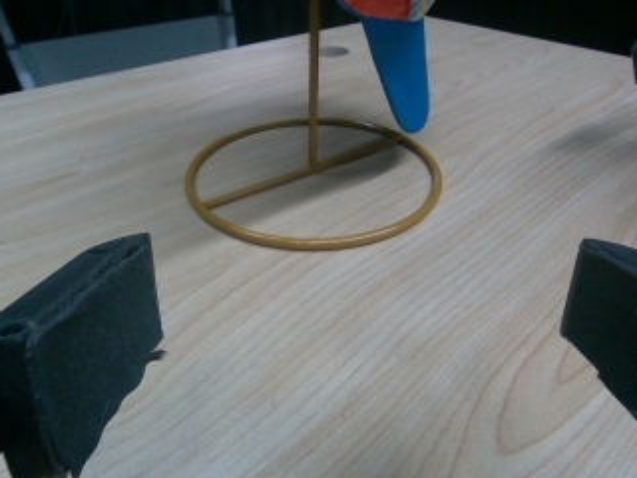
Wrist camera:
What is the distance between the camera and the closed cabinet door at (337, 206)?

I can't spot any closed cabinet door.

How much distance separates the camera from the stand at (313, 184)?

The stand at (313, 184) sits about 268 mm away.

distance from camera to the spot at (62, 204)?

Maybe 253 mm.

